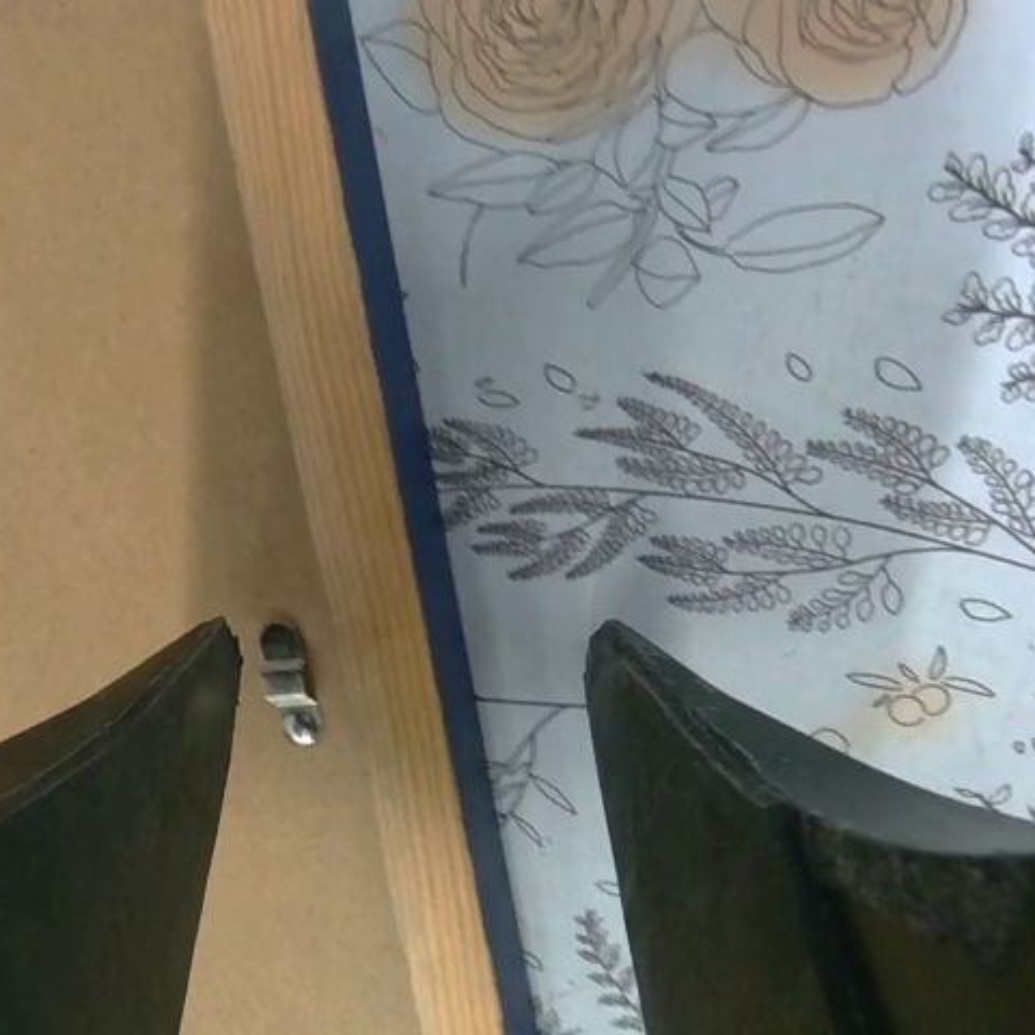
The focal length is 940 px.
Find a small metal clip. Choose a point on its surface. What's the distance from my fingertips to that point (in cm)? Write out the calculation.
Where the fingertips would meet: at (409, 643), depth ≈ 14.9 cm
Small metal clip: at (281, 641), depth ≈ 16.4 cm
Ahead = object depth - fingertip depth = 16.4 - 14.9 = 1.5 cm
Right of the fingertips ≈ -2.2 cm
Down from the fingertips ≈ 0.2 cm
Straight-line distance = √(ahead² + right² + down²) = √(1.5² + (-2.2)² + 0.2²) = 2.7 cm
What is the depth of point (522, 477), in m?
0.15
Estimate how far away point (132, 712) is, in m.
0.10
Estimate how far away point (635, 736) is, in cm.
11.4
